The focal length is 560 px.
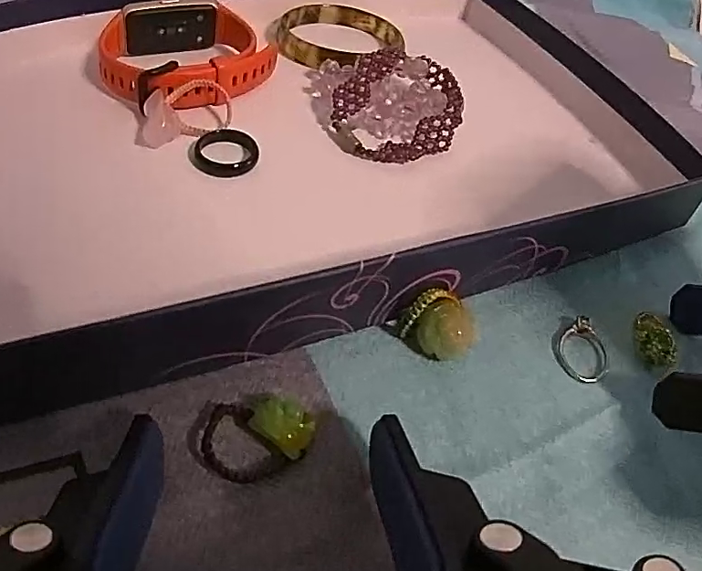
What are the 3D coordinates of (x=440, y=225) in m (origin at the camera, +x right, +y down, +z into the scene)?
(0.030, -0.020, 0.186)

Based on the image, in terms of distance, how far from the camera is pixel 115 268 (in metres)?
0.15

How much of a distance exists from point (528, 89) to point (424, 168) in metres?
0.11

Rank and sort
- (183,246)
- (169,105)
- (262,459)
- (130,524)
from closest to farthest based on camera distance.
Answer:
(130,524) → (262,459) → (183,246) → (169,105)

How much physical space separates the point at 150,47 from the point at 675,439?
0.25 m

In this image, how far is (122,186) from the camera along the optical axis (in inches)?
6.58

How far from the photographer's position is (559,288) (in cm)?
18.1

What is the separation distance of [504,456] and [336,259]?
0.243 feet

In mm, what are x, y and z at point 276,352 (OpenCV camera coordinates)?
(-19, 17, 141)

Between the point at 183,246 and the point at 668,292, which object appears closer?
the point at 183,246

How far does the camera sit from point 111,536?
0.08 metres

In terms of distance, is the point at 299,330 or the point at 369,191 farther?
the point at 369,191

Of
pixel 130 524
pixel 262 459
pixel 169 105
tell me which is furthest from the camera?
pixel 169 105

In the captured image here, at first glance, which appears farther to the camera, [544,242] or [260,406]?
[544,242]

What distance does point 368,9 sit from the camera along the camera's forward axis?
0.28 meters

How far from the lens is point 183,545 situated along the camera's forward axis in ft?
0.35

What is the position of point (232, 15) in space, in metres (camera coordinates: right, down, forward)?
(-0.048, -0.117, 0.220)

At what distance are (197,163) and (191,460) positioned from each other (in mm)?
100

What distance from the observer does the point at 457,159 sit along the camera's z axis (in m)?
0.21

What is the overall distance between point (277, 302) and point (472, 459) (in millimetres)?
64

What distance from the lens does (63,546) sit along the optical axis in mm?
69

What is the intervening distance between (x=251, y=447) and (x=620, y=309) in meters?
0.13

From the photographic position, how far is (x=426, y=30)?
286 mm
